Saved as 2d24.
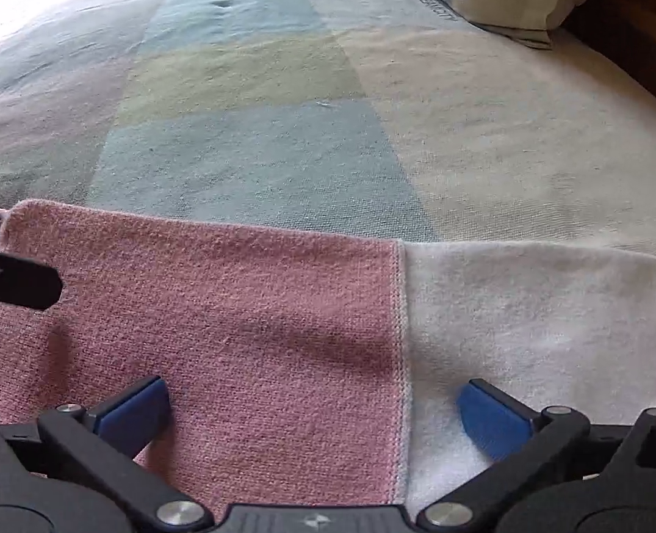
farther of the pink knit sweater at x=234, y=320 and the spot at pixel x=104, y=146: the spot at pixel x=104, y=146
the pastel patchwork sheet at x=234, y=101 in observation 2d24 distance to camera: 279mm
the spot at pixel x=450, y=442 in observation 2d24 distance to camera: 130mm
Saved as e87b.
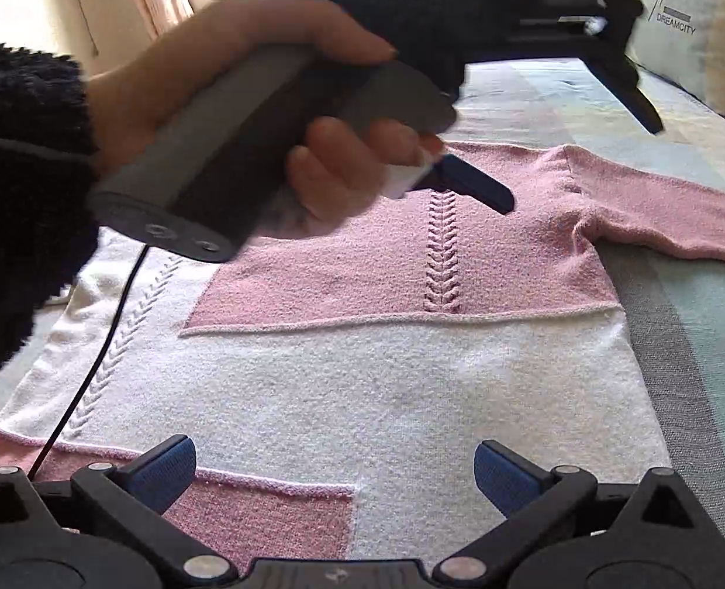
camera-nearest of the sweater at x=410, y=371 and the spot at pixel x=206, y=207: the spot at pixel x=206, y=207
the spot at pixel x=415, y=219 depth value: 330mm
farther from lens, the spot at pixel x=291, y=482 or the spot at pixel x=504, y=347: the spot at pixel x=504, y=347
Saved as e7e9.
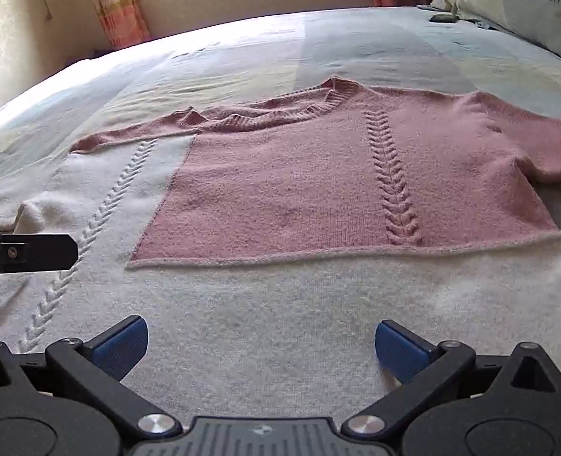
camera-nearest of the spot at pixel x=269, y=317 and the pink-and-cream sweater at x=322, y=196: the spot at pixel x=269, y=317
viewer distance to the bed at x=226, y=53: 682mm
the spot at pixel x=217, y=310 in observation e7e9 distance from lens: 179mm
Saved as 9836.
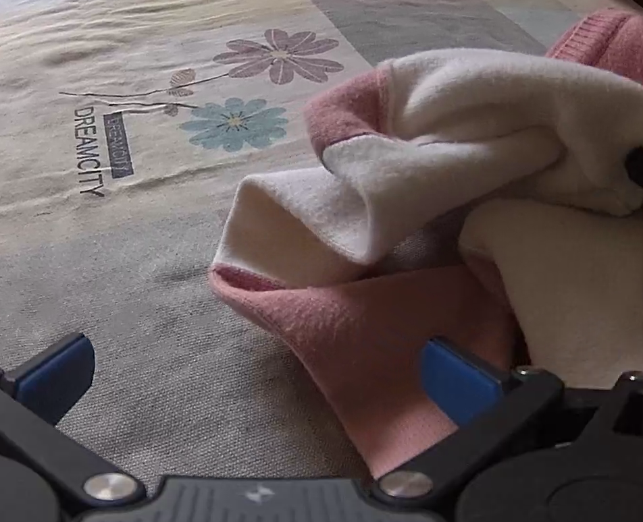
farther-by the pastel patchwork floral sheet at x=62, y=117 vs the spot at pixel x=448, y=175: 164mm
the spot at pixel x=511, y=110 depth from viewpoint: 154mm
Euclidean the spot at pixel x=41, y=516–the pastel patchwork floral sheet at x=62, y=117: 328mm
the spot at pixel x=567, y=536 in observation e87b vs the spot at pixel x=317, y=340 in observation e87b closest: the spot at pixel x=567, y=536 in observation e87b
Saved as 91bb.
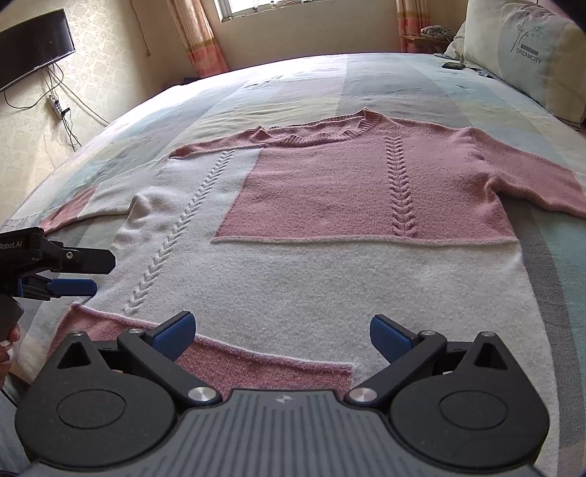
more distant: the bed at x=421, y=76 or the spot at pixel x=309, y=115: the bed at x=421, y=76
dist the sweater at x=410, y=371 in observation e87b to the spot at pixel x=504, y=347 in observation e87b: 52mm
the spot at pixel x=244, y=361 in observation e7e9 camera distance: 154mm
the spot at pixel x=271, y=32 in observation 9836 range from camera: 424mm
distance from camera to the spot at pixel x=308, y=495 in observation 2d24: 118mm
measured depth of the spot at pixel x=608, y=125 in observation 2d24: 279mm
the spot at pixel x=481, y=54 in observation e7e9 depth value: 506mm
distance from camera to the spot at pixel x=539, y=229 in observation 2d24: 200mm
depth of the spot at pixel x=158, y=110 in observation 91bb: 887mm
